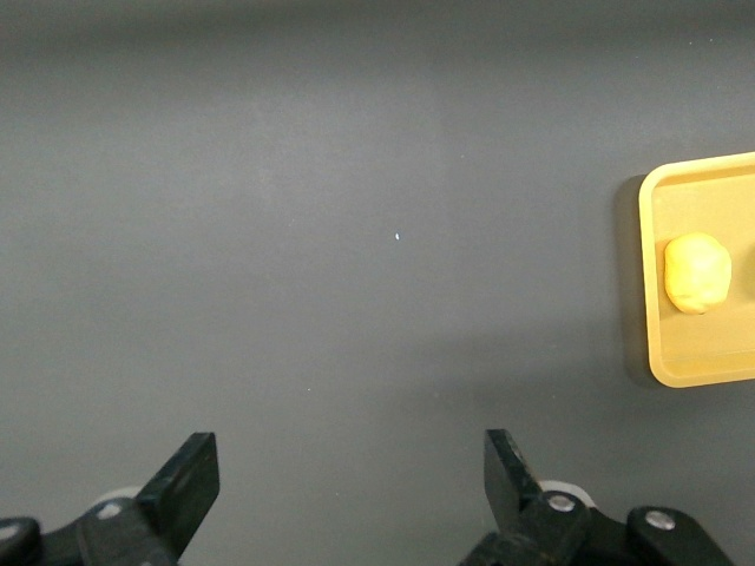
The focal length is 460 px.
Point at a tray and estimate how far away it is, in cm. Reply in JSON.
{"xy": [703, 195], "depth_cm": 53.8}
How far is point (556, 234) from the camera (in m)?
0.551
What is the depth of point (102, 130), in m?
0.544
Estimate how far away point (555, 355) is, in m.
0.568
